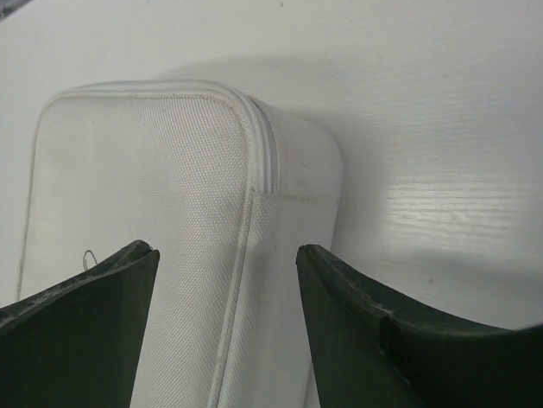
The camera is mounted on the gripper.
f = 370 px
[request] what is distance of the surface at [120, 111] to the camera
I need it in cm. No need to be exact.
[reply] 22 cm
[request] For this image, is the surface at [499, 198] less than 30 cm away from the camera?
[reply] Yep
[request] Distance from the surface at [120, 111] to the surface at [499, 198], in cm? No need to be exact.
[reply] 22 cm
